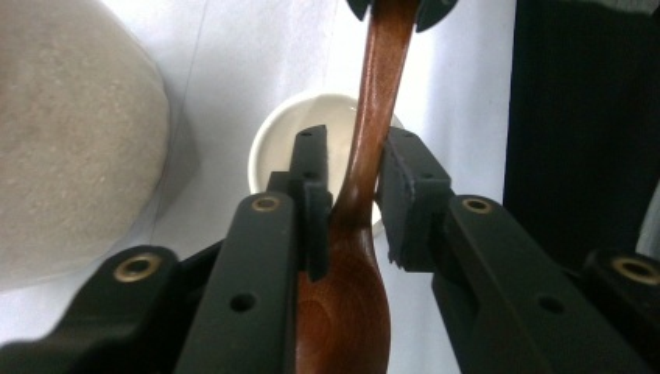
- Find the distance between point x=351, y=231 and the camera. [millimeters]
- Approximately 100 millimeters.
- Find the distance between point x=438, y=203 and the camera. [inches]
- Approximately 3.2 inches.
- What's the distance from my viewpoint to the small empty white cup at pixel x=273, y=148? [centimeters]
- Approximately 13.7 centimeters.
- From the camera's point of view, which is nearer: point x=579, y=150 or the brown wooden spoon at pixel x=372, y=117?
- The brown wooden spoon at pixel x=372, y=117.
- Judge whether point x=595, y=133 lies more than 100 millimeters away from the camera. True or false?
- True.
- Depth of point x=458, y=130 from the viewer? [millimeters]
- Approximately 194 millimeters.
